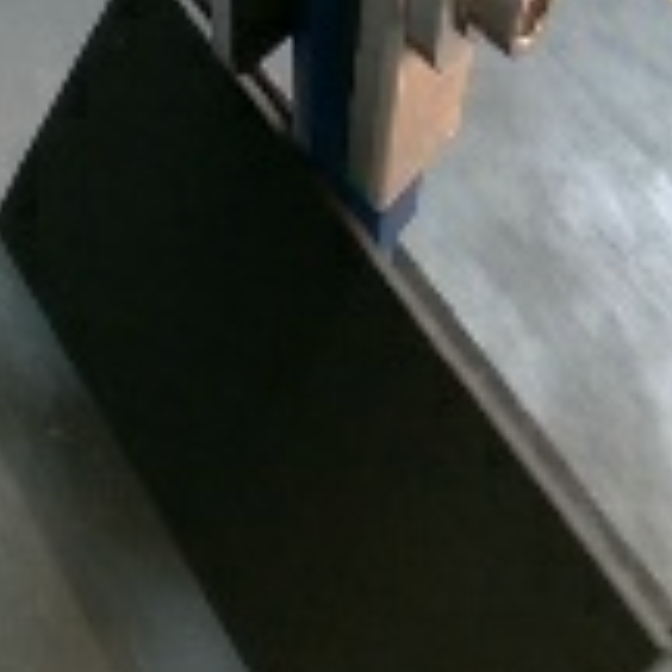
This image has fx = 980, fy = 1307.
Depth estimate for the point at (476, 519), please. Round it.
approx. 14 centimeters

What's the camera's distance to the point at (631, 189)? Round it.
approx. 42 centimeters

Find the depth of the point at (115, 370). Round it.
approx. 17 centimeters

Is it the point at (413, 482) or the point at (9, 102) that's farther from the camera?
the point at (9, 102)

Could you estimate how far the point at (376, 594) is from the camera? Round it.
approx. 14 centimeters

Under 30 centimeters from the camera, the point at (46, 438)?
yes

